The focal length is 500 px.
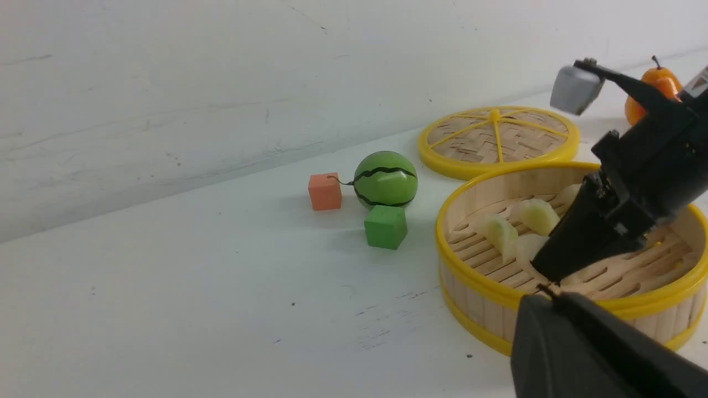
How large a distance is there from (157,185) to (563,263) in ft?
1.887

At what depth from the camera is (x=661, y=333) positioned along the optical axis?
0.350m

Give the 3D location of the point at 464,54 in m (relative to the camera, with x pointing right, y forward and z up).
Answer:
(0.171, 0.786, 0.237)

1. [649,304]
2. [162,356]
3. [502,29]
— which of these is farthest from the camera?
[502,29]

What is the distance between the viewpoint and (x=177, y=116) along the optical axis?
694mm

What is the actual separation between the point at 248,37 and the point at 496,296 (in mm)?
490

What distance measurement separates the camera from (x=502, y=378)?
0.377 metres

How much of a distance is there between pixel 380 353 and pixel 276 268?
0.568ft

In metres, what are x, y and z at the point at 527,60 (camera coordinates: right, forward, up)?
(0.283, 0.827, 0.239)

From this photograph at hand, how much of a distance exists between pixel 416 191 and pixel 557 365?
19.70 inches

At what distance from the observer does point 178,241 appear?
620 millimetres

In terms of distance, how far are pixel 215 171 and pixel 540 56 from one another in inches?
21.94

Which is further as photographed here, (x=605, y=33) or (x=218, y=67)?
(x=605, y=33)

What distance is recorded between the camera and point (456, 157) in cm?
65.0

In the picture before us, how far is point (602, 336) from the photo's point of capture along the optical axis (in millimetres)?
96

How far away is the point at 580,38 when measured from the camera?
83.7 cm

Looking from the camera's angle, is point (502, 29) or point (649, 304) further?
point (502, 29)

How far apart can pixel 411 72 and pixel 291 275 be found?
40.3 cm

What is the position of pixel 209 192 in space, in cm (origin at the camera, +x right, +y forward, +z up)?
(-21.2, 72.2, 1.8)

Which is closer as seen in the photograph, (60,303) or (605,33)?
(60,303)

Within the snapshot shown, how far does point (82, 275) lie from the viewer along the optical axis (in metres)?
0.589

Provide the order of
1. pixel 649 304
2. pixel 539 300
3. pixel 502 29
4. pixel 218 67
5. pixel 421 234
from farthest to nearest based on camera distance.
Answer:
pixel 502 29 → pixel 218 67 → pixel 421 234 → pixel 649 304 → pixel 539 300

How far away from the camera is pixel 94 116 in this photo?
2.168ft
